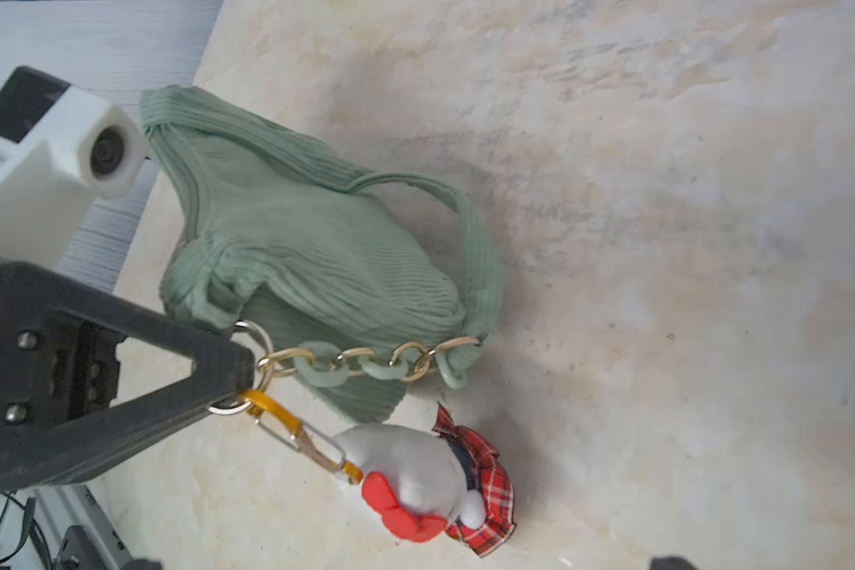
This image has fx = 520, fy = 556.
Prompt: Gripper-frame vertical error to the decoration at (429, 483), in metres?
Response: Move the gripper 0.067 metres down.

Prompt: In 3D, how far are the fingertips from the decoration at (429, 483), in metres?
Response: Around 0.104 metres to the decoration at (429, 483).

